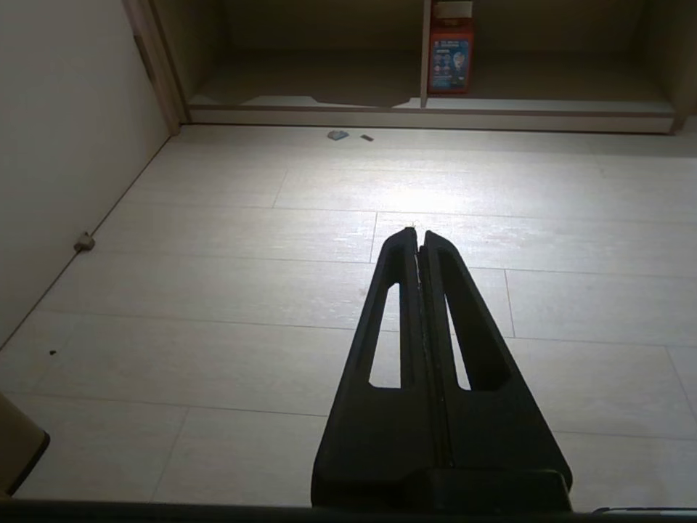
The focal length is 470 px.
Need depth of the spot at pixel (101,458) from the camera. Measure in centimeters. 82.1cm
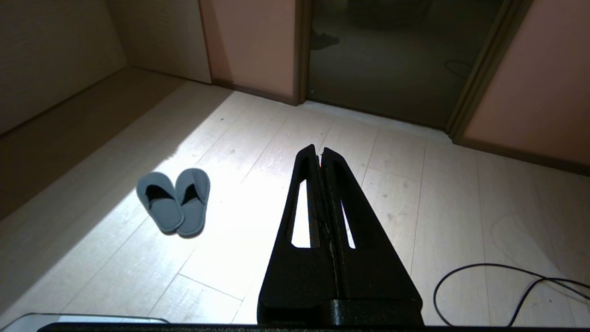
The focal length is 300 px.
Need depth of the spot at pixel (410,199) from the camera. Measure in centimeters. 102.7cm
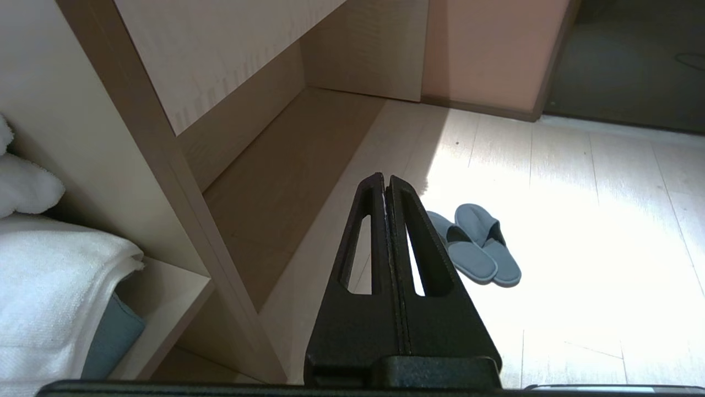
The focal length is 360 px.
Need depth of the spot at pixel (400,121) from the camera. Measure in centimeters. 141.2cm
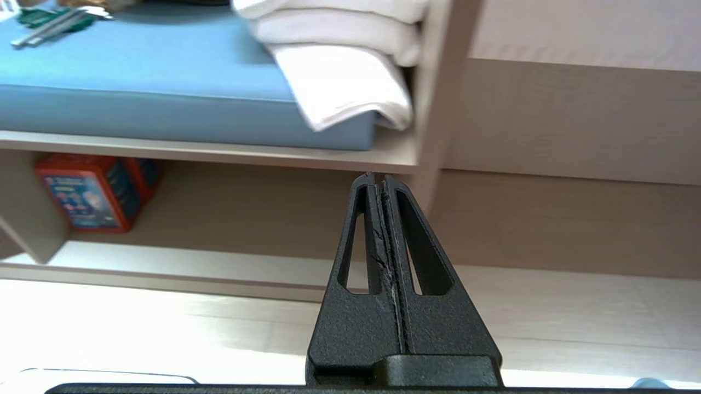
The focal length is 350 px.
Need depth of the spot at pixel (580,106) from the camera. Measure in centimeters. 101.4cm
